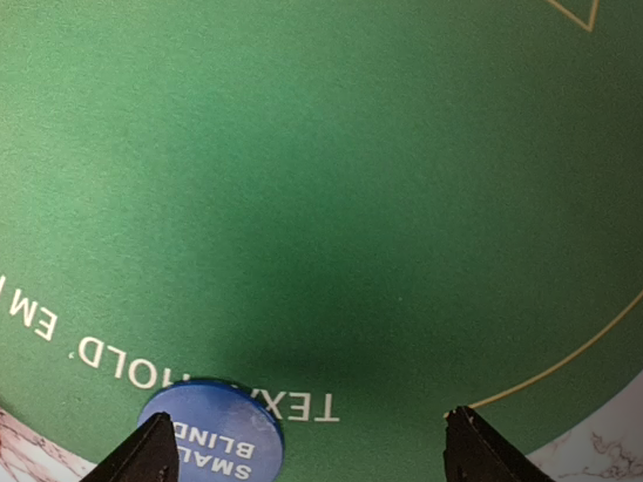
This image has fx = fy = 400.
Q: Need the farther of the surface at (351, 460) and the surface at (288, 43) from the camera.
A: surface at (351, 460)
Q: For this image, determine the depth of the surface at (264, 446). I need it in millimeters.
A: 117
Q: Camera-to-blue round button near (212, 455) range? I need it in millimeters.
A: 116
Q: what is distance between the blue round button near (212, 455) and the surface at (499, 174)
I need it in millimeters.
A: 126
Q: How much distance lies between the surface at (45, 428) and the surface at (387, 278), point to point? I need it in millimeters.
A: 134
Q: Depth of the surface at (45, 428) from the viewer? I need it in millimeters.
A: 114
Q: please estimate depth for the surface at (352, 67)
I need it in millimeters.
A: 106
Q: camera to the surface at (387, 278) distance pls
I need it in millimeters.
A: 115
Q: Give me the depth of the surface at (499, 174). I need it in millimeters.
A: 114
